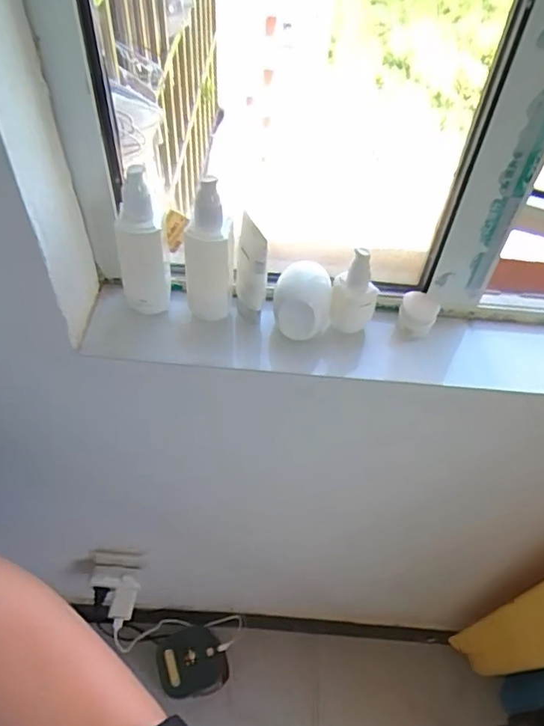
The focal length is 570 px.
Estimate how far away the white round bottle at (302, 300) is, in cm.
56.0
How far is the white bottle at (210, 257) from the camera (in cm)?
55.0
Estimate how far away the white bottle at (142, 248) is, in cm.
53.4
